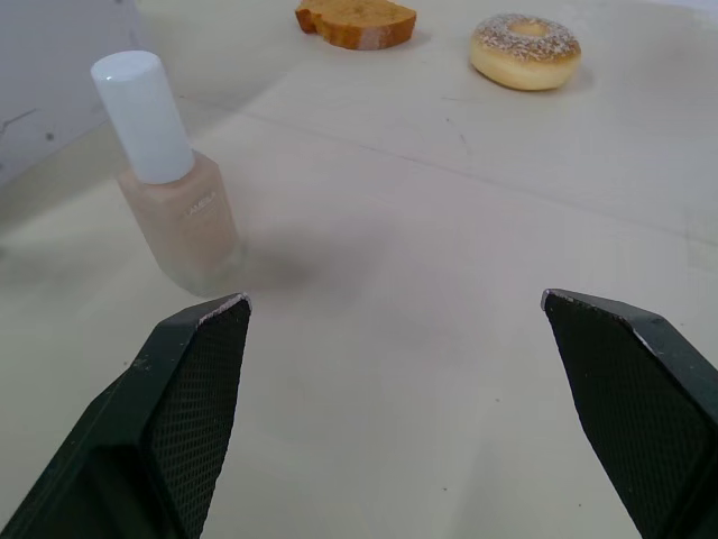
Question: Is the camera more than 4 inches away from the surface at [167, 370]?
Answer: No

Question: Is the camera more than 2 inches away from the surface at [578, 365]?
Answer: Yes

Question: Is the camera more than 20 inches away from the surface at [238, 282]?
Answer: No

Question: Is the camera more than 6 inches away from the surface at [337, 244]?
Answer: Yes

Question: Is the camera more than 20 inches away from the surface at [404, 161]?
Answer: No

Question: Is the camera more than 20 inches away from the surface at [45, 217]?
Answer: No

